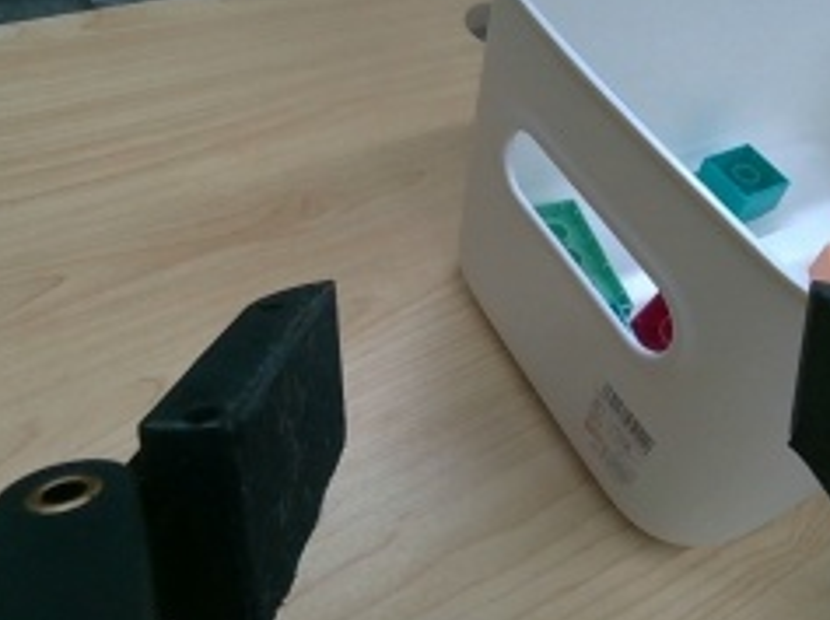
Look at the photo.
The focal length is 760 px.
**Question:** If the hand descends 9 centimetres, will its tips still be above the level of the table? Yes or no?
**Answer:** yes

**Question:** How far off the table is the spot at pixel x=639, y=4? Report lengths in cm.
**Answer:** 10.7

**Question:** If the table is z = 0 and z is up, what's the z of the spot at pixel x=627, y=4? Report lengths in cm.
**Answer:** 10.8

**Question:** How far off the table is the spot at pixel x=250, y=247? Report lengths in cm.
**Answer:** 0.0

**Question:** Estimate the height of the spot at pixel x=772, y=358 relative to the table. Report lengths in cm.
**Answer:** 12.6

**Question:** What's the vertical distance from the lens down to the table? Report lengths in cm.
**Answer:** 25.9

